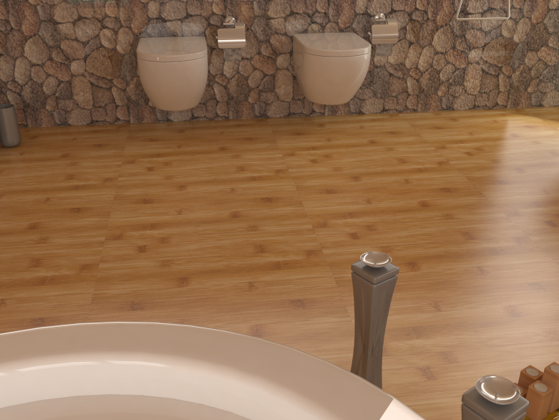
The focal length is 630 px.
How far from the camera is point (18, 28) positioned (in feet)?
11.4

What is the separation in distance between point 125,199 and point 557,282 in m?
1.79

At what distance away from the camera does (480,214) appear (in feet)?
8.92

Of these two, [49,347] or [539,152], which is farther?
[539,152]

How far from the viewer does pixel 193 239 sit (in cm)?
250

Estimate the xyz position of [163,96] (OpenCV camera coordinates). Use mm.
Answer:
(-613, -599, 3349)

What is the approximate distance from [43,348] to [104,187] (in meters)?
2.27

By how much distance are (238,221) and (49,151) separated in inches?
53.0

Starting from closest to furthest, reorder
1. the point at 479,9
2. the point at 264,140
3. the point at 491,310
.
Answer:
the point at 491,310 < the point at 264,140 < the point at 479,9

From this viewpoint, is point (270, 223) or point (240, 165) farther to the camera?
point (240, 165)

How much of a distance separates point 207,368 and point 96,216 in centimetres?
205

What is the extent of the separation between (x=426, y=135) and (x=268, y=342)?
305cm

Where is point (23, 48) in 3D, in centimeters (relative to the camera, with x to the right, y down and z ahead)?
(-144, -90, 354)

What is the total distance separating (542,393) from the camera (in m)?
1.59

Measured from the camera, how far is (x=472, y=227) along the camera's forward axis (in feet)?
8.56

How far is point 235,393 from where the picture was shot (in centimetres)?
74

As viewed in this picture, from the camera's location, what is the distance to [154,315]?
2.03 m

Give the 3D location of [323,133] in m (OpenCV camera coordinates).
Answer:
(0.26, -0.44, 3.68)

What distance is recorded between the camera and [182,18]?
3.59 metres

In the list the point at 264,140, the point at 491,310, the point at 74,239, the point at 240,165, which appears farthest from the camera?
the point at 264,140

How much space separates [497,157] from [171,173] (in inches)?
66.5

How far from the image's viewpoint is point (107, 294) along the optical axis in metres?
2.14
